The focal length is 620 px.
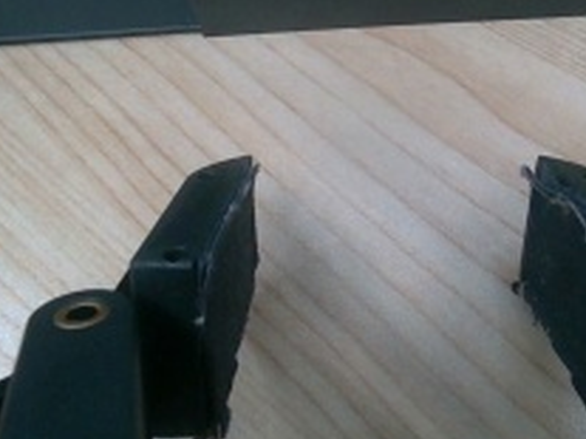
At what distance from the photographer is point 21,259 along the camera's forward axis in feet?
0.40

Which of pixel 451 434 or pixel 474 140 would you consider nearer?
pixel 451 434

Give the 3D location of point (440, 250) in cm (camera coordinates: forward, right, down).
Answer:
(11.2, 2.7, 0.6)

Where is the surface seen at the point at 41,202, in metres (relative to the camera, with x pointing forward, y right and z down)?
(0.128, -0.051, -0.004)

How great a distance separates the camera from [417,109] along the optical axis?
0.417 feet

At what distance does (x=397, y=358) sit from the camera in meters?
0.10

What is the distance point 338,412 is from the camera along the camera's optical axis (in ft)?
0.33

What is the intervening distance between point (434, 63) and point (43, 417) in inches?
4.23

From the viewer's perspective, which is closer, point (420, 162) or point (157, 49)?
point (420, 162)

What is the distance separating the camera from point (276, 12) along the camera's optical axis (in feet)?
0.45

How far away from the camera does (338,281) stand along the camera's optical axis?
0.367ft

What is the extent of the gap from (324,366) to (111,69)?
0.09 meters

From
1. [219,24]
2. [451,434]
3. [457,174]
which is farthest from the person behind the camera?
[219,24]

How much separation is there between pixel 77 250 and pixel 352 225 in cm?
5.3

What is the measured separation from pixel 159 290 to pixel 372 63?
0.280ft

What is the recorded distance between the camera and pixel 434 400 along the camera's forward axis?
100mm

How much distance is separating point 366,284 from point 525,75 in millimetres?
59

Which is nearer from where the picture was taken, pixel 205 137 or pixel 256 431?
pixel 256 431

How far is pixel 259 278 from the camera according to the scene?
0.377ft

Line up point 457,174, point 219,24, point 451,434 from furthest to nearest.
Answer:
point 219,24, point 457,174, point 451,434

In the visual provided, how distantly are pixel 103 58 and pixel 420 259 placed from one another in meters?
0.09

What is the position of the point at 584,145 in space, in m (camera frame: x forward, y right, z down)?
(0.118, 0.058, -0.015)

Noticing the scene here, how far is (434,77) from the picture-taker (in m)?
0.13
